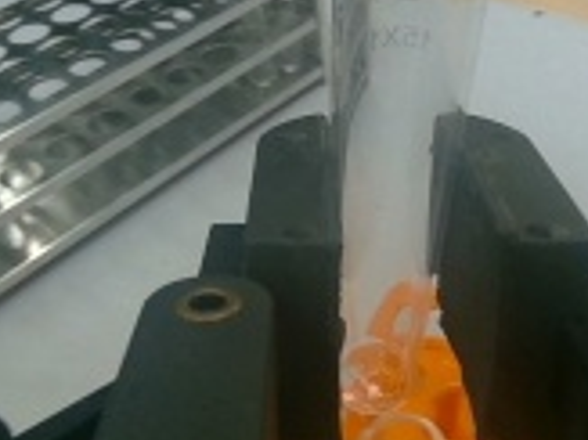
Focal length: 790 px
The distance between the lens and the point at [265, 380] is 0.063 metres.
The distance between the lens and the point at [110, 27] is 0.360 metres.
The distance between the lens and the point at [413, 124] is 0.078 metres.
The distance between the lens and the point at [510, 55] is 0.444 metres.
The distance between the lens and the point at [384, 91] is 0.076 metres.
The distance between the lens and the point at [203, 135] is 0.388 metres.
